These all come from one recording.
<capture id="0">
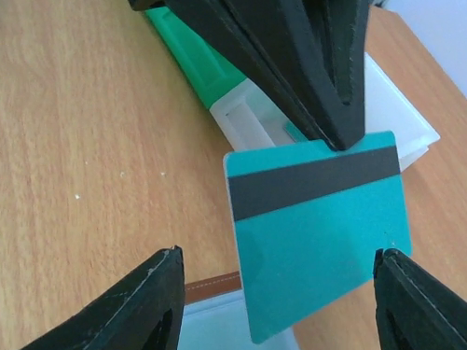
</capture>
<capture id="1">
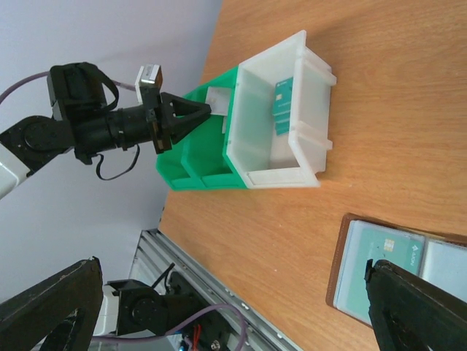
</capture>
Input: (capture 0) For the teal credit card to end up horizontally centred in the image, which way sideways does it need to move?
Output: Left.
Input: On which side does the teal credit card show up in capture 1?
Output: Right.
